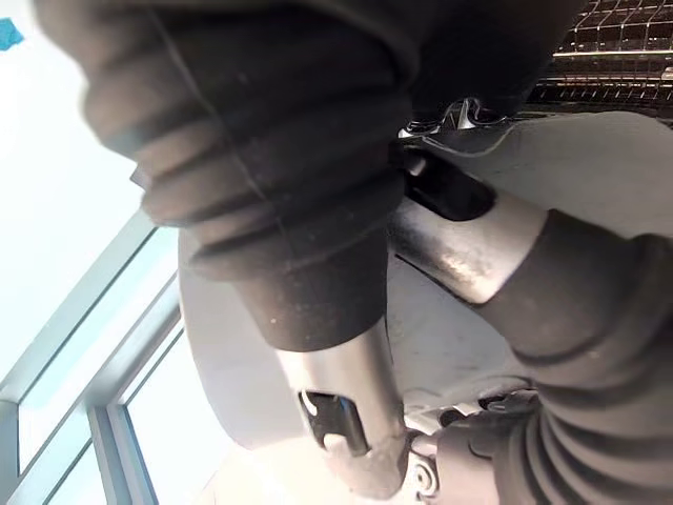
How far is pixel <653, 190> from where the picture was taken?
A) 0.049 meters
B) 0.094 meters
B)
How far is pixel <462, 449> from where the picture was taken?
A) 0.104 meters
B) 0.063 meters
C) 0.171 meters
A)
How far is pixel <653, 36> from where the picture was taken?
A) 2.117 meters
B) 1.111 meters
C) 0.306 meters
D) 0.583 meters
C)
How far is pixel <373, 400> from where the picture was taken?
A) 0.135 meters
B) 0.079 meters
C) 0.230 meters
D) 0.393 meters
B)
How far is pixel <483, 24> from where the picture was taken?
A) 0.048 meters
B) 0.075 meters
B)
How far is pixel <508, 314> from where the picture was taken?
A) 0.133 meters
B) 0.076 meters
B)
